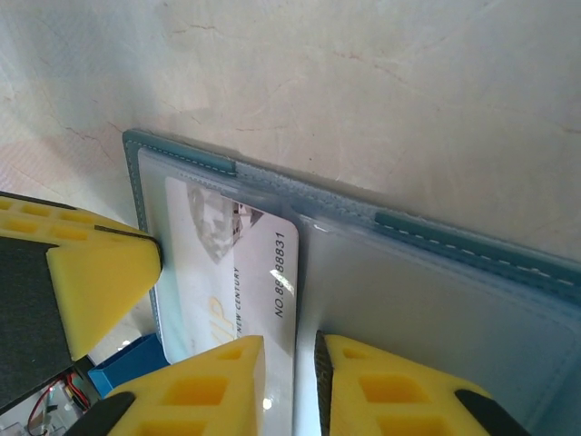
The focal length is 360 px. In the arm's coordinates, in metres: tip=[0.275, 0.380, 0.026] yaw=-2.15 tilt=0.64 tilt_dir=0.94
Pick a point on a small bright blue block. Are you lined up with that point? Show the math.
Small bright blue block: at (136, 365)
Where the gripper would land if it went straight down: (304, 341)
Error right in the picture ≈ -0.092 m
Error up in the picture ≈ -0.062 m
Picture right, in the arm's axes = (cos(yaw), sin(yaw)) = (cos(-2.15), sin(-2.15)) = (-0.547, -0.837)
Picture up, in the arm's axes = (-sin(yaw), cos(yaw)) = (0.837, -0.547)
Move = error right × picture right + error up × picture up = -0.092 × (-0.547, -0.837) + (-0.062) × (0.837, -0.547) = (-0.002, 0.111) m
New position = tip + move = (0.275, 0.380) + (-0.002, 0.111) = (0.273, 0.491) m
Distance to move = √((-0.002)² + 0.111²) = 0.111 m
Lined up (within 0.02 m)? 0.111 ≥ 0.02, so no
